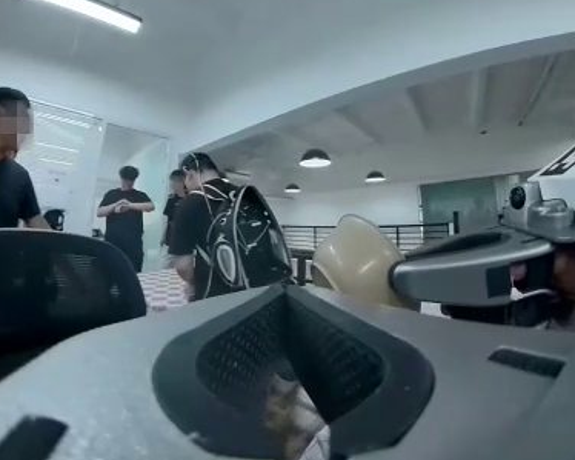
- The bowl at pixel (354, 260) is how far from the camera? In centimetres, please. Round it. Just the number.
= 18
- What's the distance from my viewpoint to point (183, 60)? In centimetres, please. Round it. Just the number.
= 292
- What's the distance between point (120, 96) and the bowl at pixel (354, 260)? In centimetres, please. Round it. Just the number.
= 369
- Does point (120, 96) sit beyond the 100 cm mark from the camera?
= Yep
